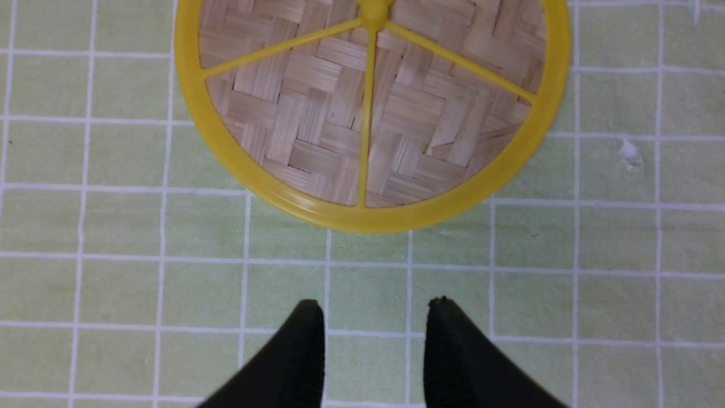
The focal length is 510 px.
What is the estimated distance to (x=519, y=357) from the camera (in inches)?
11.54

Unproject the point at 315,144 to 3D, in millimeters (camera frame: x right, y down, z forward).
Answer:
(-27, -36, 275)

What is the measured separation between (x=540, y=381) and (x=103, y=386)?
246mm

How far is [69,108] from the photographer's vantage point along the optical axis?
0.297 metres

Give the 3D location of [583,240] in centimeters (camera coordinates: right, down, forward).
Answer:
(12.6, 1.7, 29.7)

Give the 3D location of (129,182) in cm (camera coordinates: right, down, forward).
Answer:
(-13.5, -1.6, 29.5)

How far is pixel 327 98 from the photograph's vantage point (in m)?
0.272

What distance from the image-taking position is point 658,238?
298 mm

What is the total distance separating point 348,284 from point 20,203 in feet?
0.633

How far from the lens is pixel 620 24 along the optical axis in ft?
0.999

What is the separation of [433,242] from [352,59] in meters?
0.112

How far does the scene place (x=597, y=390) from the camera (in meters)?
0.293

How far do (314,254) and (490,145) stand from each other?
117mm

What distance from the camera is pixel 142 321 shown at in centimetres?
29.1

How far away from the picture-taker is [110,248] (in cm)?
29.3

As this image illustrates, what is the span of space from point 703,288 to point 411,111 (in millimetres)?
199

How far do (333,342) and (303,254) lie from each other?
53 mm

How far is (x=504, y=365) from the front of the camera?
86mm
